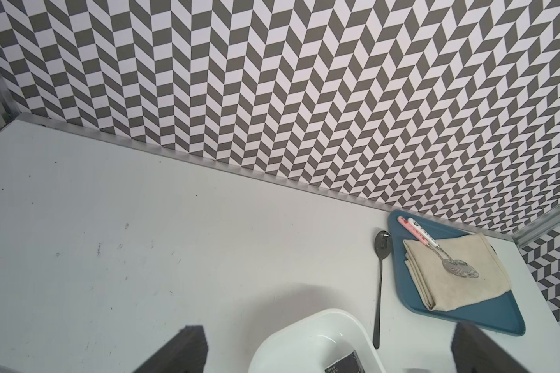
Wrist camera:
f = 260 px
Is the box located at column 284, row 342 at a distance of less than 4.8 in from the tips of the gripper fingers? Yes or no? No.
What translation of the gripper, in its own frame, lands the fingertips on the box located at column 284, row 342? Left: 1.4 in, down: 9.8 in, forward: 6.0 in.
